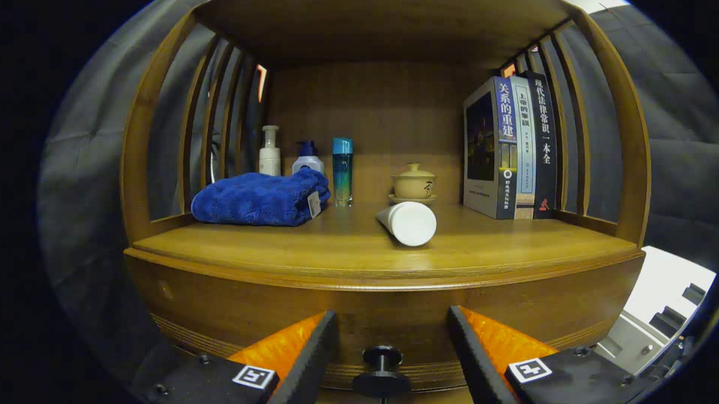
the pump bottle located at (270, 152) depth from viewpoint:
49.7 centimetres
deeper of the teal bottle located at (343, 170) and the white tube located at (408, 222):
the teal bottle
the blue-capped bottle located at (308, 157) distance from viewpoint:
49.3 centimetres
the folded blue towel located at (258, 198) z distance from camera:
30.8 centimetres
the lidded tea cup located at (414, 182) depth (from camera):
44.2 centimetres
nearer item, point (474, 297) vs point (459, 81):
point (474, 297)
